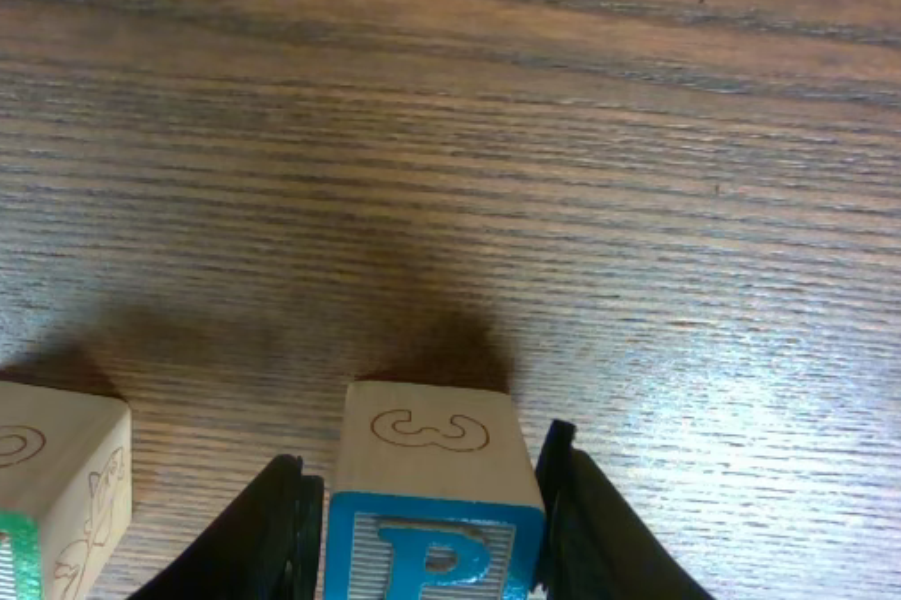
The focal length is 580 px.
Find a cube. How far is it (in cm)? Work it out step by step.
Pixel: (435, 536)
Edge pixels: (333, 489), (541, 500)
Size in pixels = sqrt((541 - 333)^2 + (500 - 489)^2) = 208 px
Actual size ≈ 2.9 cm
Distance = focal length * actual size / size in pixels = 580 * 2.9 / 208 = 8.1 cm
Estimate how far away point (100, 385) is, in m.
0.109
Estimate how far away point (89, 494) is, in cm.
9.7
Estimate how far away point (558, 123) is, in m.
0.091
